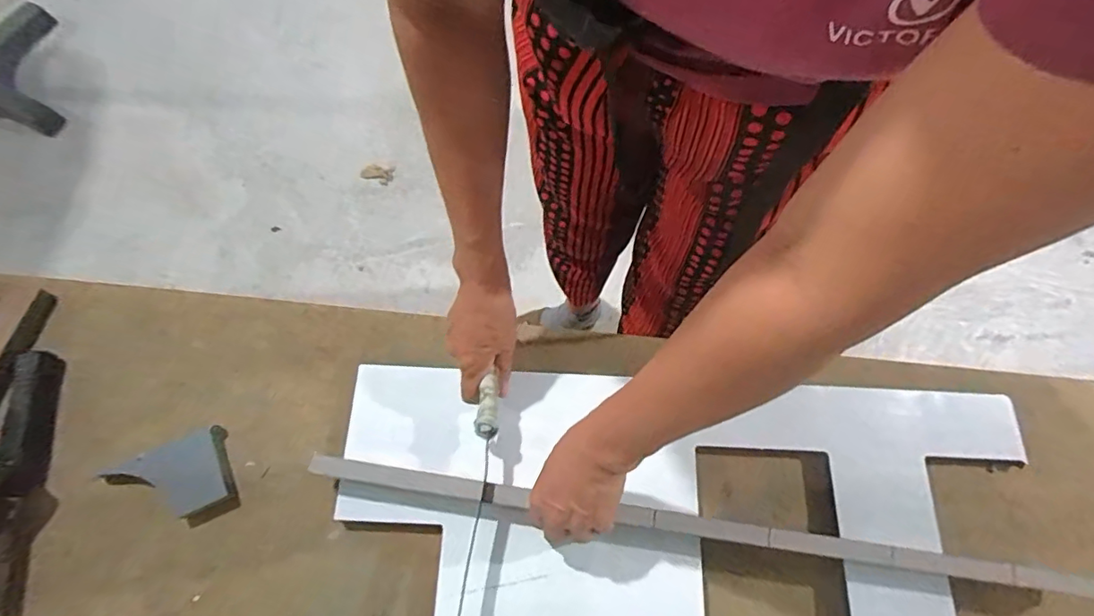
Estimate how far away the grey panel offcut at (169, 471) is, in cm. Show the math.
Opposite edges: (107, 482), (225, 430)
True size ≈ 11.8 cm
Apparent size = sqrt((225 - 107)^2 + (482 - 430)^2) = 129 px
Focal length ≈ 540 px
Distance from the camera = focal length * true size / apparent size = 540 * 11.8 / 129 = 49.4 cm
